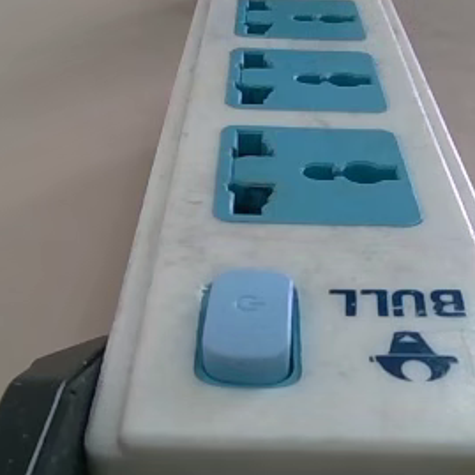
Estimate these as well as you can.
Input: To pick up the blue switch, how wide is it across? Tell me briefly.
Output: Best guess: 11 mm.
Input: How far from the camera would you say the power strip is? Tell me briefly.
Output: The depth is 79 mm.
Input: Work out how far the blue switch is from the camera's viewpoint. Tell me briefly.
Output: 87 mm or so.
